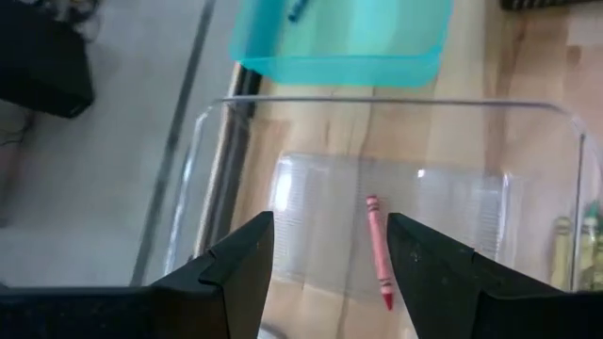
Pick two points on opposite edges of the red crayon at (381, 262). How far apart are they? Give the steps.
Actual span ≈ 9.4 cm
Edges: (371, 196), (389, 308)
Span in pixels = √((389 - 371)² + (308 - 196)²) = 113 px
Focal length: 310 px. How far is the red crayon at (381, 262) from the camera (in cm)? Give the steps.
Depth = focal length × actual span / span in pixels = 310 × 9.4 / 113 = 25.8 cm
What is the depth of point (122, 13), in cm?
203.8
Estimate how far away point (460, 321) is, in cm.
6.6
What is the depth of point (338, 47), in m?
0.310
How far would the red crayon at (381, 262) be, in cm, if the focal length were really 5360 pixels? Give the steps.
Depth = focal length × actual span / span in pixels = 5360 × 9.4 / 113 = 445.9 cm
